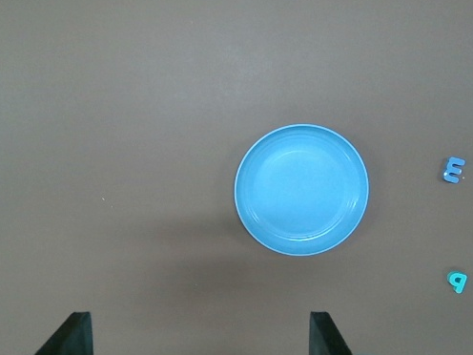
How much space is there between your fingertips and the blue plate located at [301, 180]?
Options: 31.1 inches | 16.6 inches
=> 16.6 inches
